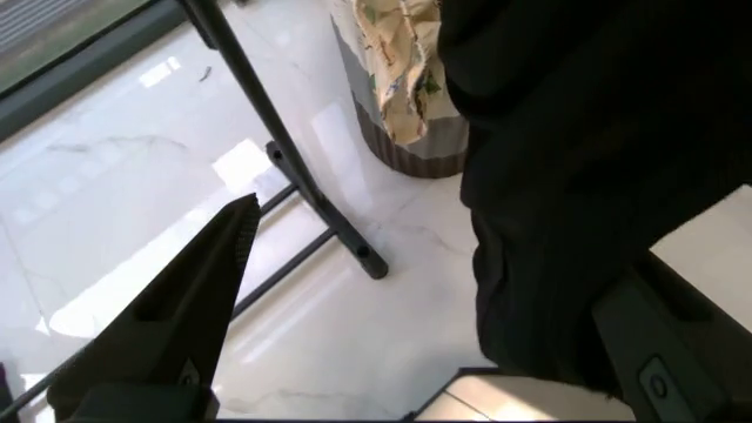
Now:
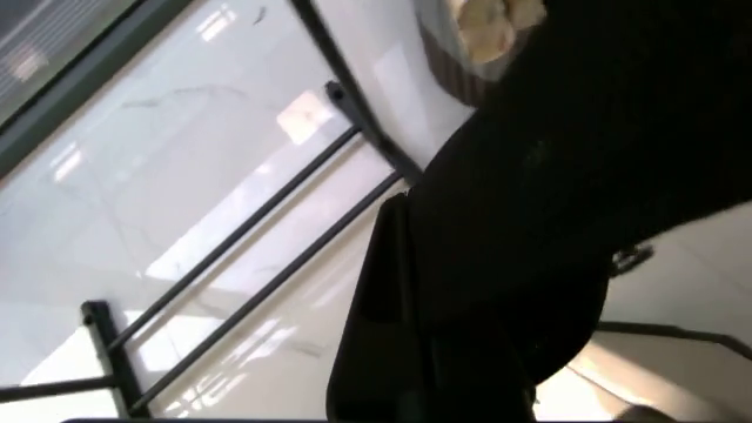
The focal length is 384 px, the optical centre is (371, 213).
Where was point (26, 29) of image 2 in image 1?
out of view
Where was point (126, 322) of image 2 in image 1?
[23, 387]
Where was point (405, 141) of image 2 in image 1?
[342, 200]
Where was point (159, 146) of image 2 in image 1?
[85, 192]
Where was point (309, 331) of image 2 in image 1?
[237, 388]
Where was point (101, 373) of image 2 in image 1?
out of view
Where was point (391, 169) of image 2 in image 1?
[326, 226]
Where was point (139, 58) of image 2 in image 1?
[71, 102]
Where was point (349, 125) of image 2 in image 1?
[287, 183]
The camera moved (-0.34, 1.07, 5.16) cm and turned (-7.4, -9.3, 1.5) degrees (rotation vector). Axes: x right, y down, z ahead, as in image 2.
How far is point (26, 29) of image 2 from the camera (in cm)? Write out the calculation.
Match in image 1: out of view, so can't triangulate
Depth ≈ 97.6 cm
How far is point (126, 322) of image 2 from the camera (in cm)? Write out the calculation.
Match in image 1: (23, 387)
Lens distortion: small
With the camera's turn undone = (23, 387) rotated by (7.4, 9.3, -1.5) degrees = (138, 321)
Shift in x = 138 − 126 = 12 px
Pixels from centre = 138 − 371 = -233 px
Depth = (focal length × move right − pixels from centre × move ahead) ÷ shift = (384 × (-0.34) − (-233) × 5.16) ÷ 12 = (-130.56 − (-1202.28)) ÷ 12 = 1071.72 ÷ 12 = 89.3 cm
